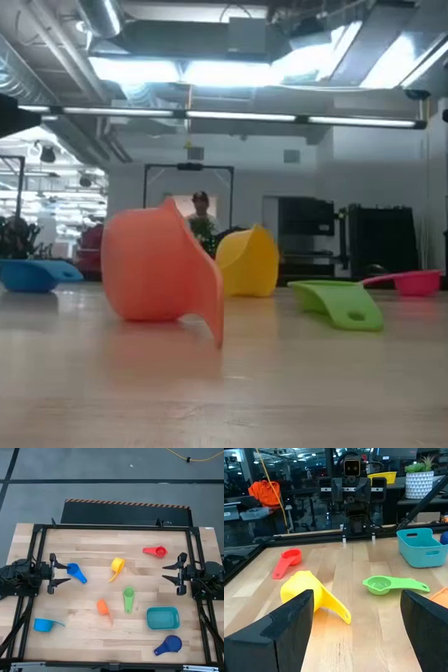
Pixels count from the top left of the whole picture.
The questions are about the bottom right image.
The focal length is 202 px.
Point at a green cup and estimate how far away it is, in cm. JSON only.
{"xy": [392, 583], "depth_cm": 41.5}
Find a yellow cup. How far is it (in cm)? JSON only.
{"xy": [300, 584], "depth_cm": 34.6}
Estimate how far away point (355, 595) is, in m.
0.424
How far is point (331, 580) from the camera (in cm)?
49.6
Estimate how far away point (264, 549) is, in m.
0.786
